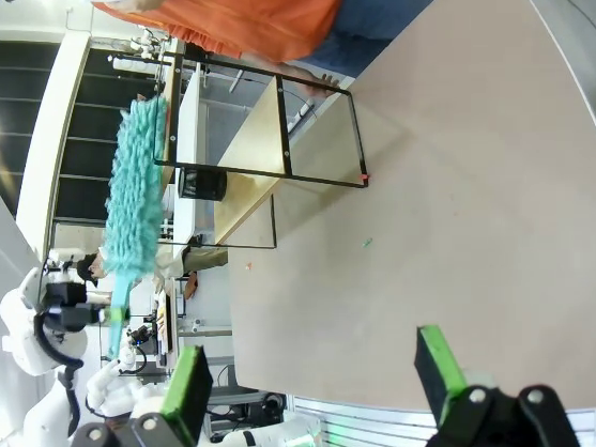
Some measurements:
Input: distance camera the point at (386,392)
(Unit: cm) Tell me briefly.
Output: Close to 57.1 cm.
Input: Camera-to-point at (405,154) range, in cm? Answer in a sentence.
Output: It's about 57.8 cm away.
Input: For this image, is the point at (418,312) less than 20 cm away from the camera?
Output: no
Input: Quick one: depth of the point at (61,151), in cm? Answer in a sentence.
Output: The point at (61,151) sits about 561.0 cm away.
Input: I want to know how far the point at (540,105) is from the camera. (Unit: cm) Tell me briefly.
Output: Around 36.4 cm.
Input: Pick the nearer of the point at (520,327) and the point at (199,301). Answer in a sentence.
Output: The point at (520,327) is nearer the lens.
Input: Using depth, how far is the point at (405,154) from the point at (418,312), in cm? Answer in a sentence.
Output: That's roughly 24.3 cm.
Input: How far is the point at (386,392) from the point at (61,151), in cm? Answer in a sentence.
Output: I get 672.2 cm.
